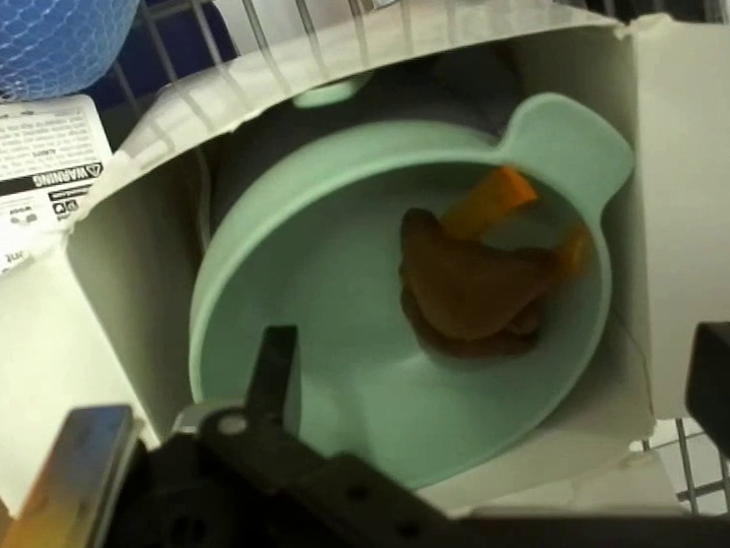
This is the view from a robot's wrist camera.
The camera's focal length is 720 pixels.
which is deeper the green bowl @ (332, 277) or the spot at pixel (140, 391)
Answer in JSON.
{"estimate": "green bowl @ (332, 277)"}
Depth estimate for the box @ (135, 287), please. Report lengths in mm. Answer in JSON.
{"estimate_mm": 214}
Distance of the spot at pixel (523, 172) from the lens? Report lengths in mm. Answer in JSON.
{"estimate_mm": 180}
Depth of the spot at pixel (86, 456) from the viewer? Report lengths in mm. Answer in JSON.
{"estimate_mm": 104}
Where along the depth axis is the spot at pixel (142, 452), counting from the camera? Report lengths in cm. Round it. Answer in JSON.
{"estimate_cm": 11}
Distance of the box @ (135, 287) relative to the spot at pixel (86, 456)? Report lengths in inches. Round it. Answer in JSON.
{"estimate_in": 5}
